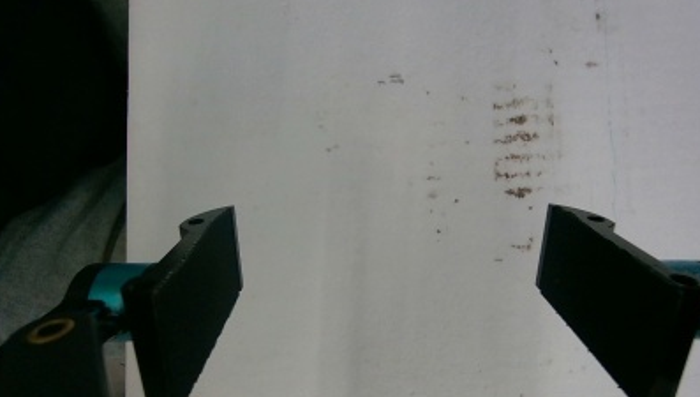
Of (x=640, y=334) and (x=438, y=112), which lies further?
(x=438, y=112)

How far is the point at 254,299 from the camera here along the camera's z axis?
0.229 metres

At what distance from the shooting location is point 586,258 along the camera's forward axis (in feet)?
0.278

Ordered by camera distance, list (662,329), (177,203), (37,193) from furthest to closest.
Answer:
(37,193) > (177,203) > (662,329)

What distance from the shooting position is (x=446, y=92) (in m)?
0.239

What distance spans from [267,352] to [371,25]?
209 millimetres

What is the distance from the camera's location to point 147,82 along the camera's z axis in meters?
0.232

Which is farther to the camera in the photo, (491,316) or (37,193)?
(37,193)

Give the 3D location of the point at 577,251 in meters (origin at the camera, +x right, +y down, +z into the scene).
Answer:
(0.052, 0.012, 0.088)

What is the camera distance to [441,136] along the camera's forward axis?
0.238m

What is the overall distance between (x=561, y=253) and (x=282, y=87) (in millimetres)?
188

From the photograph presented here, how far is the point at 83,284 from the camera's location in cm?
7.4

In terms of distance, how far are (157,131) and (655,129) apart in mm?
311

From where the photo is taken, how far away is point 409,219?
23.5 cm

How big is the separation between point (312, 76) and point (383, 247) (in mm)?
113

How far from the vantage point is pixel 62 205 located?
308 mm

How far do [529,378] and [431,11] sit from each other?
9.29 inches

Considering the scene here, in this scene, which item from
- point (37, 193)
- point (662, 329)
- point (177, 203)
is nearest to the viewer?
point (662, 329)

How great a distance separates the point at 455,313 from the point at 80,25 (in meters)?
0.351

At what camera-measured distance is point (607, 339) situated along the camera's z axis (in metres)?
0.078

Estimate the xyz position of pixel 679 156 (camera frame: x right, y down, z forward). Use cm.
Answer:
(21.1, -2.7, 24.4)

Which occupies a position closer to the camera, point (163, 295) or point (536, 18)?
point (163, 295)

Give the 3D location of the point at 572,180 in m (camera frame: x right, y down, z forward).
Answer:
(0.140, -0.011, 0.240)
